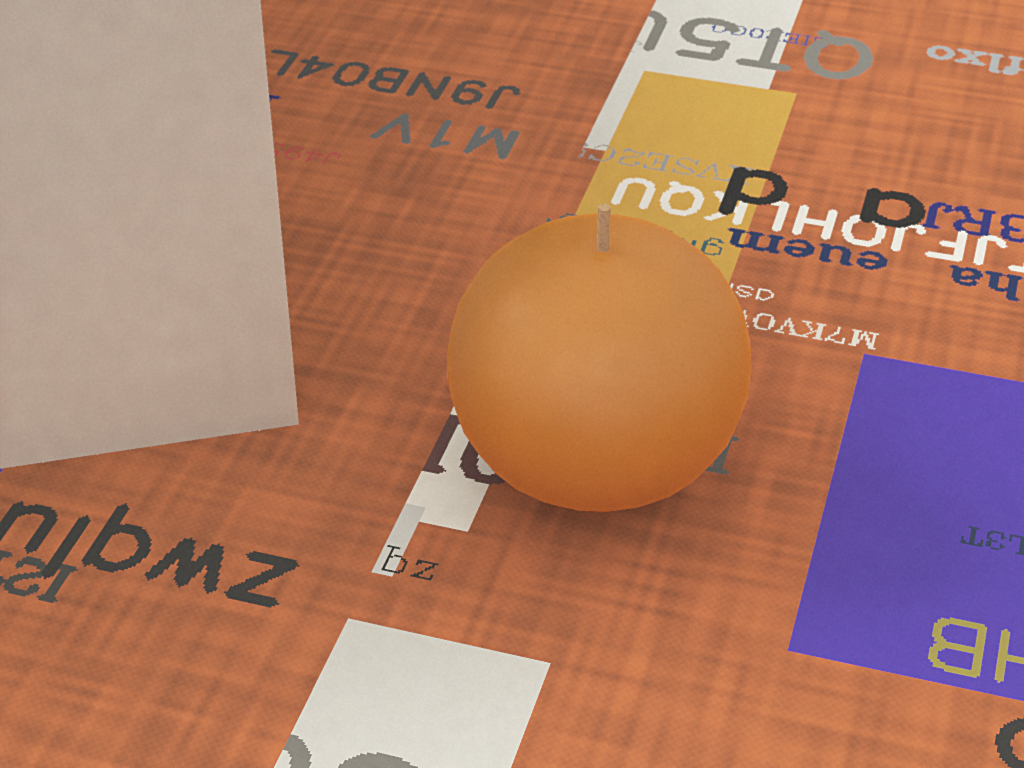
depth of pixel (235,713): 384 mm
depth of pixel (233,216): 412 mm
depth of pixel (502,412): 398 mm
